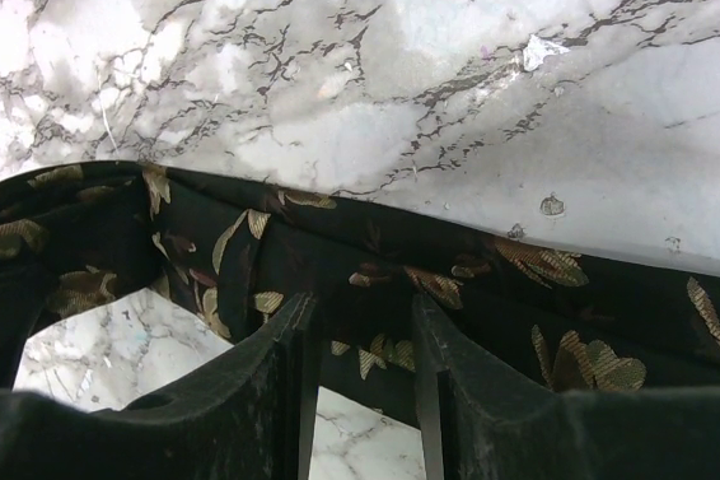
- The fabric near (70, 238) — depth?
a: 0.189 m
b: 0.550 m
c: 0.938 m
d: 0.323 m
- a
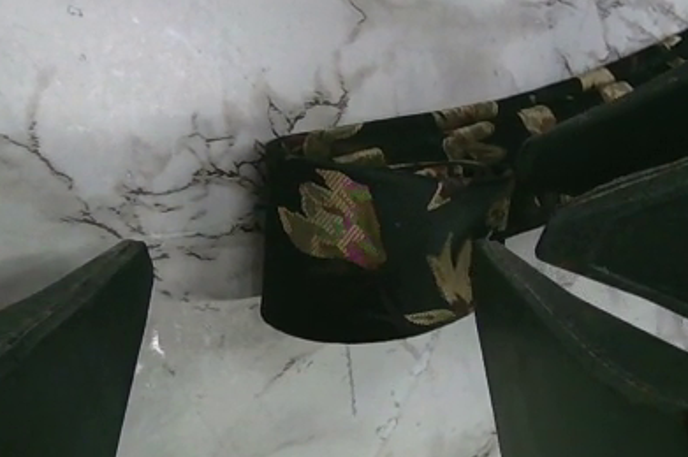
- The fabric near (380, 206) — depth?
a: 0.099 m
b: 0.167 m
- b
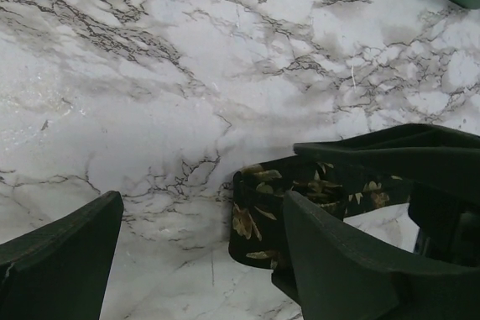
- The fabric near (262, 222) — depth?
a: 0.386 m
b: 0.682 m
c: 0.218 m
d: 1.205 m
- c
